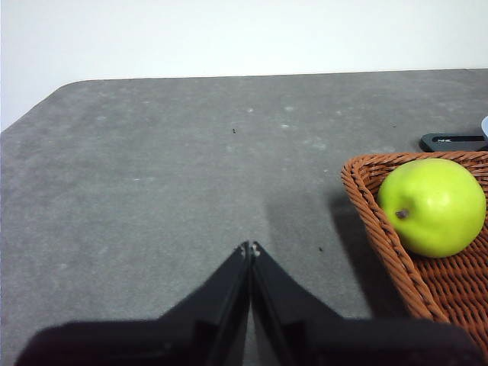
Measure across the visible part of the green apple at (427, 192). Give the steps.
Physical size ≈ 7.1 cm
Endpoints: (407, 162), (464, 248)
Apparent size = √((464 − 407)² + (248 − 162)²) = 103 px
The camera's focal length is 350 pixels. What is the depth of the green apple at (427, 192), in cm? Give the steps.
Distance from the camera = focal length × physical size / apparent size = 350 × 7.1 / 103 = 24.1 cm
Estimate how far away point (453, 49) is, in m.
0.752
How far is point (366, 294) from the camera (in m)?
0.258
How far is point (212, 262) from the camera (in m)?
0.286
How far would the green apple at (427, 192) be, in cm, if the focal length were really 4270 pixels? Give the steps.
Distance from the camera = focal length × physical size / apparent size = 4270 × 7.1 / 103 = 294.3 cm
